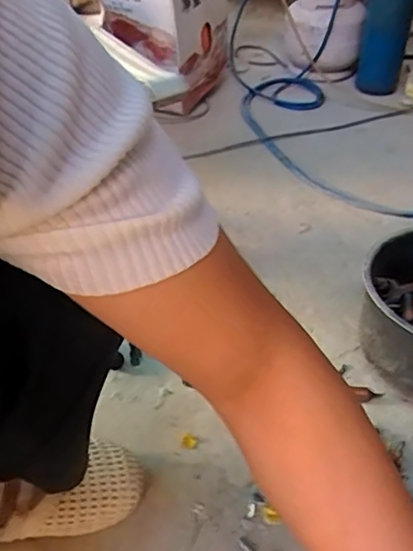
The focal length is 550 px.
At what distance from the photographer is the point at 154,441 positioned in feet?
2.164

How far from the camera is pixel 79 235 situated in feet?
0.750

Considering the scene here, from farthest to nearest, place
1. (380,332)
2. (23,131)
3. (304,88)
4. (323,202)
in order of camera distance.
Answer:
(304,88) → (323,202) → (380,332) → (23,131)

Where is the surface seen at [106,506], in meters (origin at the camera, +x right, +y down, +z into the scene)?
(-0.103, 0.238, 0.563)

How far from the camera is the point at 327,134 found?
4.073 feet

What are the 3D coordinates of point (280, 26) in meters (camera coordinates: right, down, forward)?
(0.205, -0.684, 1.507)

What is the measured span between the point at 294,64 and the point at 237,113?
0.265 m

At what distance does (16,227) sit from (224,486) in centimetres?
47.7

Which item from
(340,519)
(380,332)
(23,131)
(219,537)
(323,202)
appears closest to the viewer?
(23,131)

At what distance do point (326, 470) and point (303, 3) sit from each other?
126.0cm

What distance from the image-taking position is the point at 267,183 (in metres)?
1.056

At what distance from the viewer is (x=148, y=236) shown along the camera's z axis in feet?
0.792

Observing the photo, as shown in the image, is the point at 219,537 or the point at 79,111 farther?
the point at 219,537

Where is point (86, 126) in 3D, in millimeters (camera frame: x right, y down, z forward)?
(-47, -58, 218)

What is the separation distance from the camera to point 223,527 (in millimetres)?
582

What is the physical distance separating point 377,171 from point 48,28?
3.421ft

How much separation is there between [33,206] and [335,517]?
0.215 m

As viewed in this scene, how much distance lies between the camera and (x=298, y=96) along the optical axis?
1.365 meters

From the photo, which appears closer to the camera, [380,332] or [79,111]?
[79,111]

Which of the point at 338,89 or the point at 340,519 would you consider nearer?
the point at 340,519

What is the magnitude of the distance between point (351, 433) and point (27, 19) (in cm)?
24.2

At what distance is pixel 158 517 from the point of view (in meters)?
0.591

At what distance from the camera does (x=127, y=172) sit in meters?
0.232
